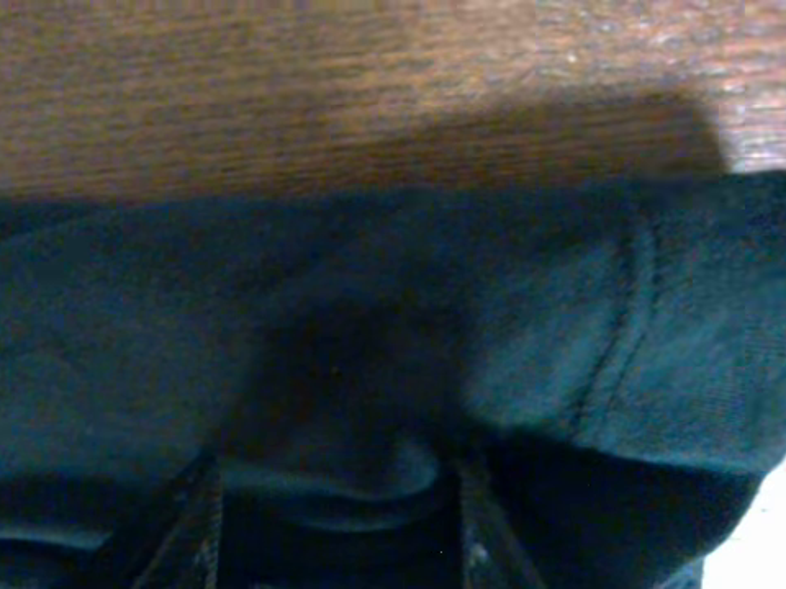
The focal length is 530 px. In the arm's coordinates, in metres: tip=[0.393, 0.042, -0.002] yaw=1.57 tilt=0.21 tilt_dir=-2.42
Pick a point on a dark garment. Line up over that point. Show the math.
Dark garment: pixel (593, 332)
Going straight down, the gripper lands at: (322, 476)
Error right in the image ≈ 0.043 m
Error up in the image ≈ 0.031 m
Image right, in the arm's axes = (cos(yaw), sin(yaw)) = (cos(1.57), sin(1.57)) = (0.001, 1.000)
Image up, in the arm's axes = (-sin(yaw), cos(yaw)) = (-1.000, 0.001)
Move = error right × image right + error up × image up = 0.043 × (0.001, 1.000) + 0.031 × (-1.000, 0.001) = (-0.031, 0.043) m
Target = tip + move = (0.393, 0.042) + (-0.031, 0.043) = (0.362, 0.085) m
Distance to move = √((-0.031)² + 0.043²) = 0.053 m
Lined up before the move (within 0.02 m)? 0.053 ≥ 0.02, so no
